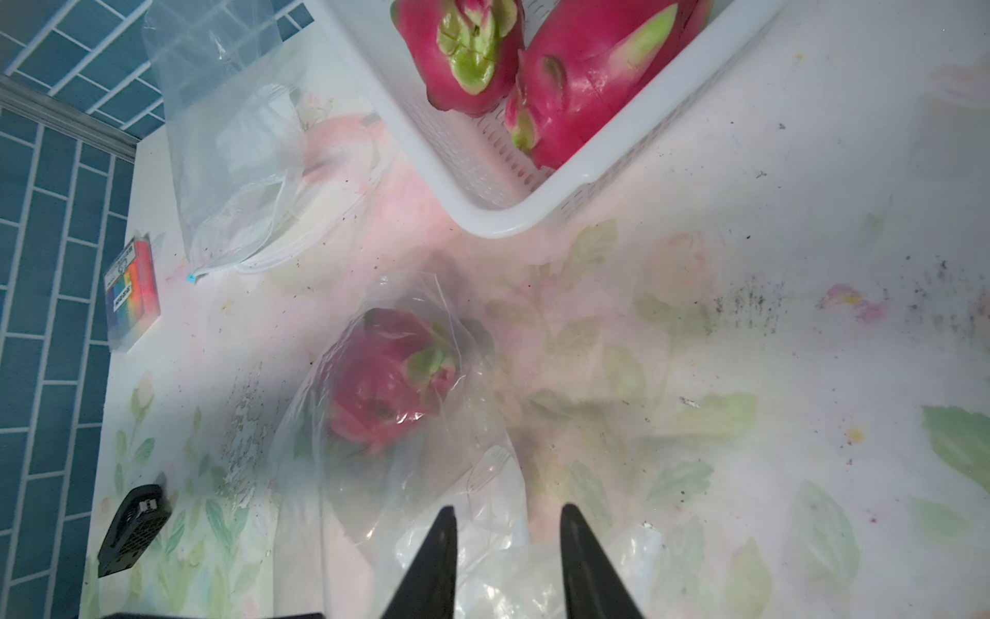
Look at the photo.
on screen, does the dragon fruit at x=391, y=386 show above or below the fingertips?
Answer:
above
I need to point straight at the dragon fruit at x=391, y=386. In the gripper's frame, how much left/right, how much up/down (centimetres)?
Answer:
7.9 cm to the left, then 6.3 cm down
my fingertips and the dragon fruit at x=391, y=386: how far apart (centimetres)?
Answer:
17.3 cm
